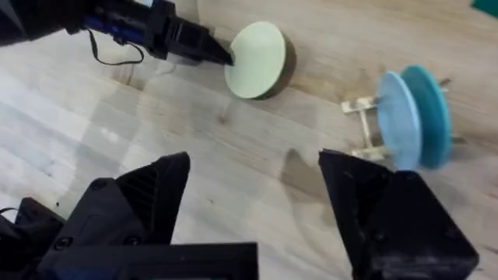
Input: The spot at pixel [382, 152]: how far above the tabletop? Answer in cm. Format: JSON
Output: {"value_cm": 1.8}
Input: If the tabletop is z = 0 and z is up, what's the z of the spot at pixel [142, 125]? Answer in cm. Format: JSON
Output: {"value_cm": 0.0}
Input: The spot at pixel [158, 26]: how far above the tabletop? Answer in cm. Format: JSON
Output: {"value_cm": 11.2}
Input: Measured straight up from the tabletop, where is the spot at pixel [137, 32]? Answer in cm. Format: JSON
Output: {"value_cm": 10.6}
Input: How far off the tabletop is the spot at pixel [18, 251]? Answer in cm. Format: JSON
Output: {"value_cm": 9.9}
